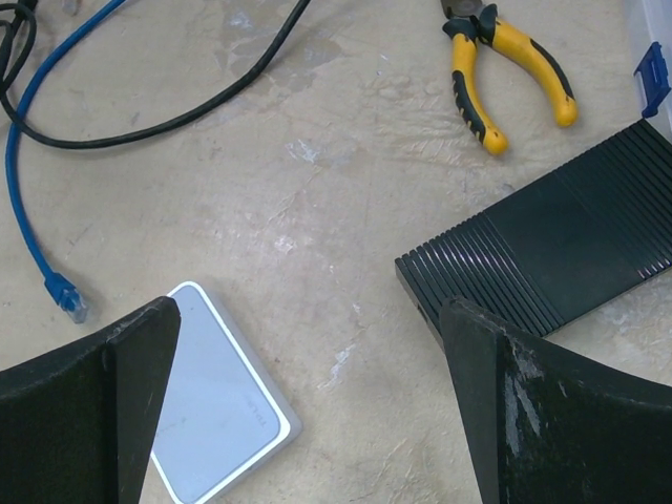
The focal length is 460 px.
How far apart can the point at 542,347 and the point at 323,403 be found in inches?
6.36

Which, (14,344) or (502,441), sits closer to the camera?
(502,441)

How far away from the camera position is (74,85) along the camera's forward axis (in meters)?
0.360

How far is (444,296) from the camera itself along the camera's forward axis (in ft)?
0.715

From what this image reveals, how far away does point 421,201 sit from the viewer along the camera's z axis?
10.45 inches

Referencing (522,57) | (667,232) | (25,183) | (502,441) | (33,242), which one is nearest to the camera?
(502,441)

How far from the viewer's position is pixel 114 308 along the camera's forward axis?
0.932ft

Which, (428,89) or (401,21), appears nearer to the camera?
(428,89)

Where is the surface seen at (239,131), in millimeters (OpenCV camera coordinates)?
(-66, -82, 309)

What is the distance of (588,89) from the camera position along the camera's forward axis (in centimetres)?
26.7

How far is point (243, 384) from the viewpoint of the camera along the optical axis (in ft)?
0.750

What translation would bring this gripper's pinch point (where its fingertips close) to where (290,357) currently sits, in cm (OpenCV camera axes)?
(-1.6, 3.0, 10.3)

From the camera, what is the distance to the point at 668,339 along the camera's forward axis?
0.715 ft

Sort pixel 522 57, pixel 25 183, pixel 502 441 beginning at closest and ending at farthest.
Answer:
pixel 502 441 → pixel 522 57 → pixel 25 183

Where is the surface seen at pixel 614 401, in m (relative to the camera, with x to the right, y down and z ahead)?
(0.040, 0.022, 0.067)

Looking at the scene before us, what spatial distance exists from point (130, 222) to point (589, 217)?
0.892 feet

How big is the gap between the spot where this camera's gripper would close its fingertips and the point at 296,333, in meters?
0.109

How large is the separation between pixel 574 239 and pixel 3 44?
465mm

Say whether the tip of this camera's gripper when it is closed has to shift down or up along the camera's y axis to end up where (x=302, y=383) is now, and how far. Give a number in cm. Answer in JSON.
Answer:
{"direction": "down", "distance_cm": 4.3}

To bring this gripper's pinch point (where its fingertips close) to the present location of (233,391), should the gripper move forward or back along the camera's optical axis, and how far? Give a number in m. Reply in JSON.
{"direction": "forward", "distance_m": 0.081}

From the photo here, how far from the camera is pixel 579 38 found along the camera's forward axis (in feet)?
0.916

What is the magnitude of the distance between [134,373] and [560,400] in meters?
0.091

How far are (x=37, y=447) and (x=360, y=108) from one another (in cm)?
26.5

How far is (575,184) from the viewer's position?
0.733 feet

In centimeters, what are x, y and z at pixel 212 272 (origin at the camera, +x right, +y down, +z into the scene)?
(-7.6, 1.3, 27.8)

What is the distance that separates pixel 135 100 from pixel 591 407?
0.359 m
